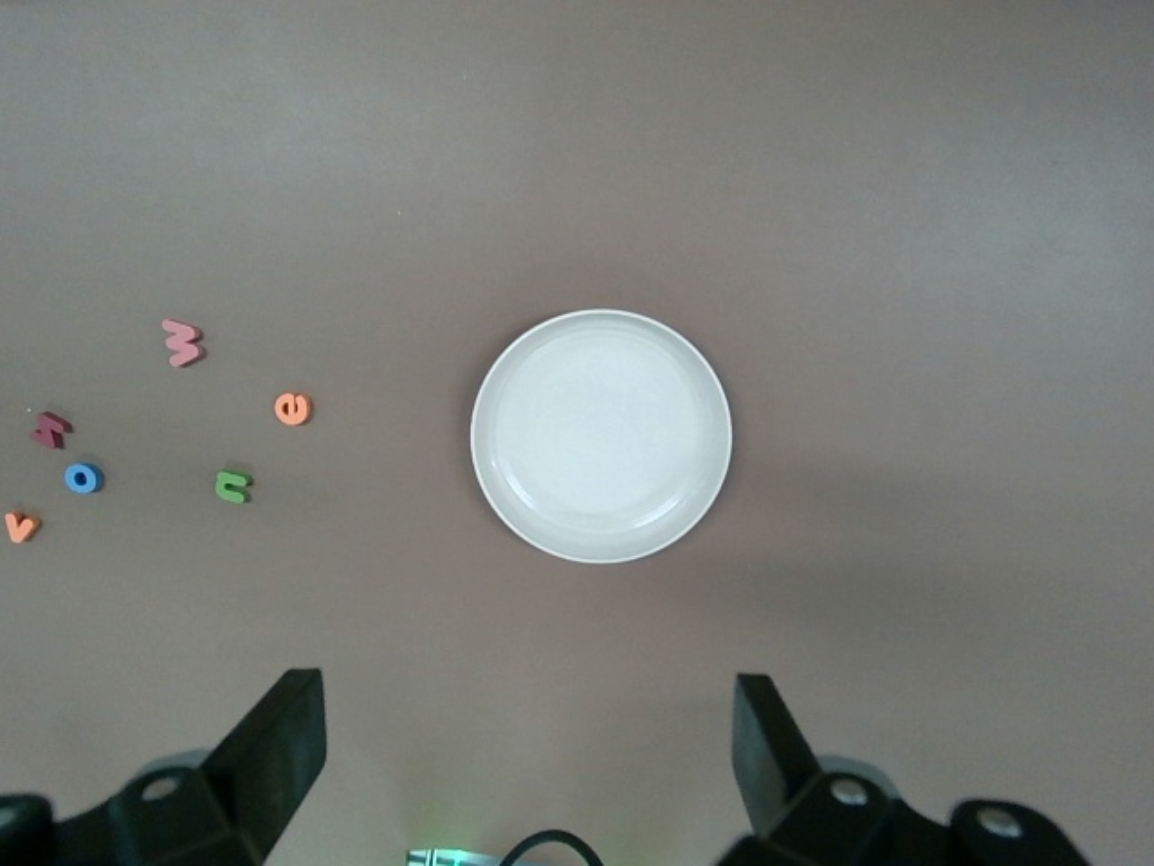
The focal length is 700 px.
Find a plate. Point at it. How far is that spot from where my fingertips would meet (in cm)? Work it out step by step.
Where the fingertips would meet: at (535, 690), depth ≈ 16.4 cm
Plate: at (603, 428), depth ≈ 54.9 cm
Forward = object depth - fingertip depth = 54.9 - 16.4 = 38.5 cm
Right of the fingertips ≈ 2.8 cm
Down from the fingertips ≈ -6.6 cm
Straight-line distance = √(forward² + right² + down²) = √(38.5² + 2.8² + (-6.6)²) = 39.2 cm
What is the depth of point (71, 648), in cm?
60.8
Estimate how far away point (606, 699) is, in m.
0.609
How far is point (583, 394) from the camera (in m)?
0.542
